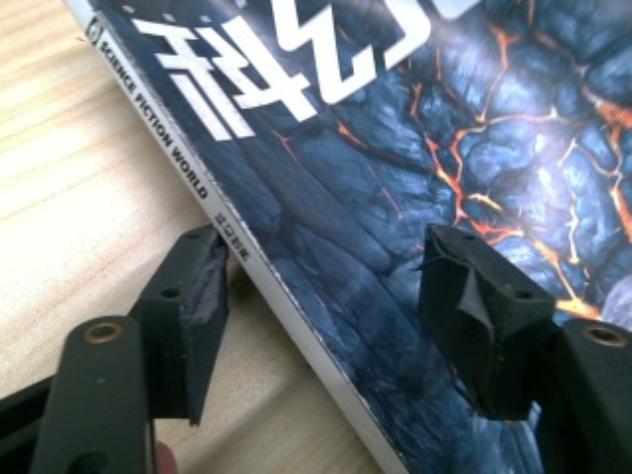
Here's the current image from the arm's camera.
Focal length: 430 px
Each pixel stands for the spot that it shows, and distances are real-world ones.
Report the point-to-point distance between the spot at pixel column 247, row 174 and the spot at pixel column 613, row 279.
104 millimeters

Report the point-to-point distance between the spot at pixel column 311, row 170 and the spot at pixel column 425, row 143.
39 millimeters

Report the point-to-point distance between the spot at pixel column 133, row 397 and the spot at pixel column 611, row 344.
66 millimeters

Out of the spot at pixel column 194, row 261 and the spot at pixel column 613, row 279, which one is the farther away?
The spot at pixel column 613, row 279

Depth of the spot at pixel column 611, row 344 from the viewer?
64 millimeters

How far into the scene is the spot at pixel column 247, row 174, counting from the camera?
99 millimeters

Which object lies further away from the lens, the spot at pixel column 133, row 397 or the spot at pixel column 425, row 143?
The spot at pixel column 425, row 143

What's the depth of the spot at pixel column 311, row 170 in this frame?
117 millimeters

